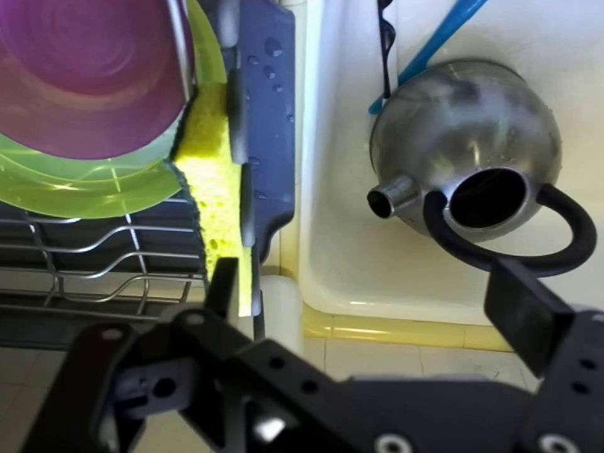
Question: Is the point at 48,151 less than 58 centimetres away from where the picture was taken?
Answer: Yes.

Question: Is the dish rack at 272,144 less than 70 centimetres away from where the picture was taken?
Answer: Yes.

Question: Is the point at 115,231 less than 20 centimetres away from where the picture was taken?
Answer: No.

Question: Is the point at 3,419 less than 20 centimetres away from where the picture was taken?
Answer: No.

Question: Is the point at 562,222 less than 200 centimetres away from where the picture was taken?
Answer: Yes.

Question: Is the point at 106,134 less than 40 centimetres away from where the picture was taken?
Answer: Yes.

